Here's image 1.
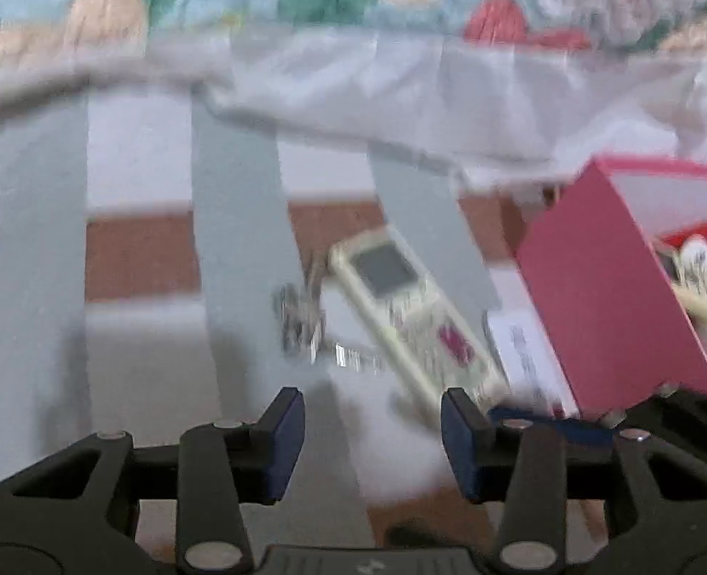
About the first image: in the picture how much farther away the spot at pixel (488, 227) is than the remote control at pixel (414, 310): About 76 millimeters
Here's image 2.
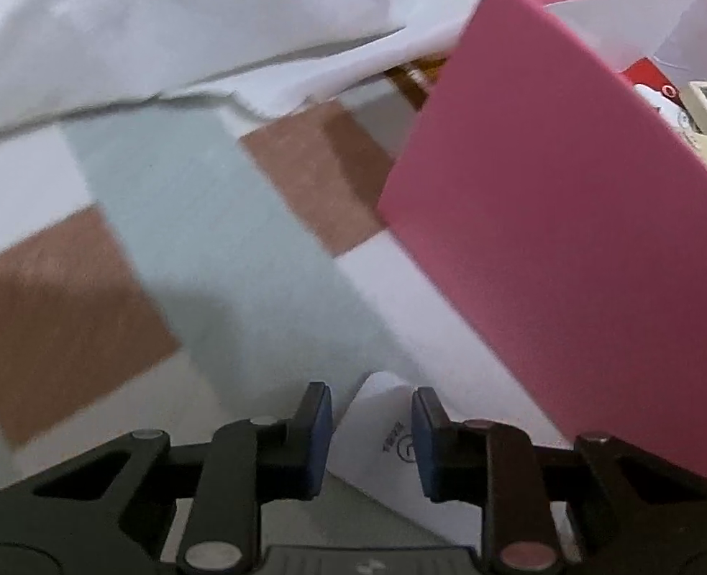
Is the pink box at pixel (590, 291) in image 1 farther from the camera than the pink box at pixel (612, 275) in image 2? Yes
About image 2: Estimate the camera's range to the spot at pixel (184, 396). About 160 millimeters
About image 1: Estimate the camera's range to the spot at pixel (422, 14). About 317 millimeters
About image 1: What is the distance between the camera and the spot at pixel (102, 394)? About 261 millimeters
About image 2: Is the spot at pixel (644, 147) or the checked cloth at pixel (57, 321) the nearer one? The spot at pixel (644, 147)
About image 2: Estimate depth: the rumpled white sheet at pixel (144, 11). About 167 millimeters
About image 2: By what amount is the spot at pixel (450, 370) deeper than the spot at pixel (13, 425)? About 46 millimeters
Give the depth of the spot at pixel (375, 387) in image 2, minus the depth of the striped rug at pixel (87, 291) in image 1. -113 millimeters
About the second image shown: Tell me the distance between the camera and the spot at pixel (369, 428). About 169 millimeters
